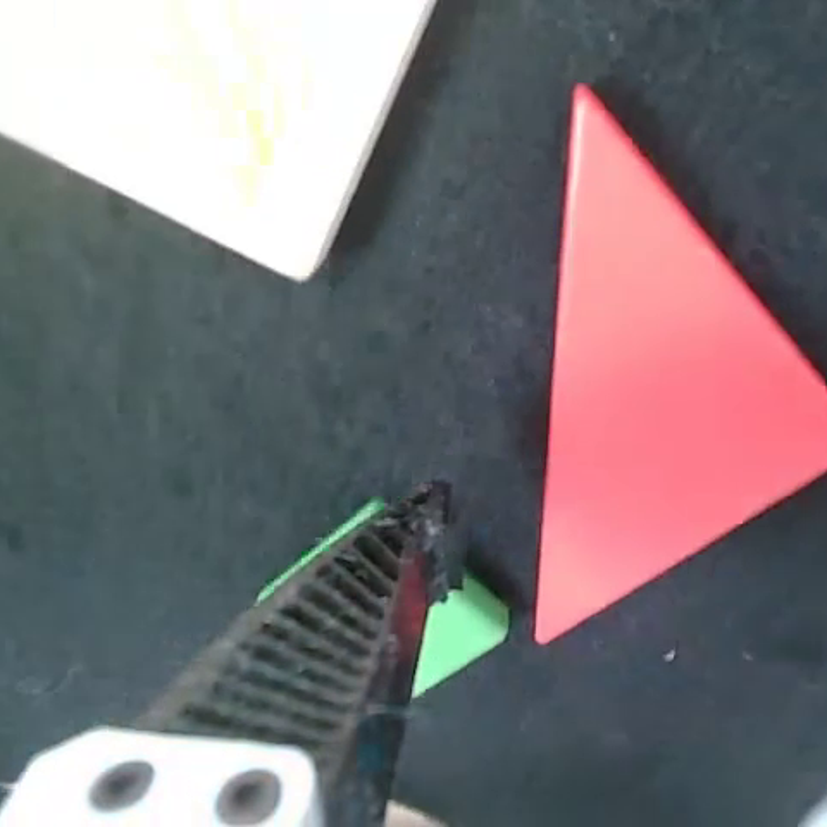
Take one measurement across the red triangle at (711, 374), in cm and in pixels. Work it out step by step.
Real size ≈ 4.0 cm
Edge pixels: (551, 363), (825, 383)
Size in the image = √((825 - 551)² + (383 - 363)²) = 275 px
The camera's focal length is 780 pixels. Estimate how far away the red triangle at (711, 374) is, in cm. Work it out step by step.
Distance = focal length · real size / size in the image = 780 · 4.0 / 275 = 11.3 cm
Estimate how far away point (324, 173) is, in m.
0.109
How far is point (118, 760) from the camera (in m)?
0.073
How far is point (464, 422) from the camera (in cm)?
13.4
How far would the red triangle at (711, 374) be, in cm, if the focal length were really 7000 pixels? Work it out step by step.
Distance = focal length · real size / size in the image = 7000 · 4.0 / 275 = 101.8 cm
